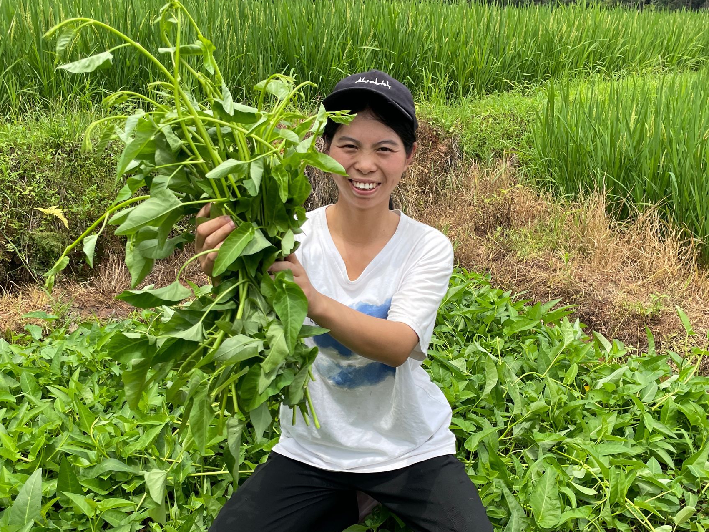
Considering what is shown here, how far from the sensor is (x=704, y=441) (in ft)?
6.87

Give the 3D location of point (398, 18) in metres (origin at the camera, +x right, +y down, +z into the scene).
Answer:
(0.41, -2.28, 6.00)

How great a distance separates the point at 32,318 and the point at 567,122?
347 cm

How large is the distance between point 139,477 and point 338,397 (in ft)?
2.40

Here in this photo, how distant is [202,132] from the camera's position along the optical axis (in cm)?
112

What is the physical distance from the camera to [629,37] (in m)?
8.21

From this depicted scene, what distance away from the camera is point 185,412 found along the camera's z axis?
1.26 metres

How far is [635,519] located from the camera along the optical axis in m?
1.89

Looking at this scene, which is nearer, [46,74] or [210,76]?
[210,76]

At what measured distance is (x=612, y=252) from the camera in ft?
11.5

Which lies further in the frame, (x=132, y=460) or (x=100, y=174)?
(x=100, y=174)

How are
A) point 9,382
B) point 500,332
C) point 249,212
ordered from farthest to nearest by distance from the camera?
point 500,332 > point 9,382 > point 249,212

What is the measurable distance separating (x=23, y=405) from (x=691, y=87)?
192 inches

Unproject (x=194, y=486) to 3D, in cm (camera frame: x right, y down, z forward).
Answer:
(-49, 68, 192)

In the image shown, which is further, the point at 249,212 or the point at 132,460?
the point at 132,460

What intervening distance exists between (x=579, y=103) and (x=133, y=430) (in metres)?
3.82

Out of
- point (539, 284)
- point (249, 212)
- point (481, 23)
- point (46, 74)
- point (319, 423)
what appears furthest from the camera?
point (481, 23)

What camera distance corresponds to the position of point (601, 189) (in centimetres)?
394

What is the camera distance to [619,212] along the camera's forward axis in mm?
3856

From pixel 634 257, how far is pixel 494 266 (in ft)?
2.51

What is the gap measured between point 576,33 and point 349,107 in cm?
681

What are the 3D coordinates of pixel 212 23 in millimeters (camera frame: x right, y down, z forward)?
(-1100, -1880, 5071)

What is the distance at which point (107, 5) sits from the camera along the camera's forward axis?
5.07 metres
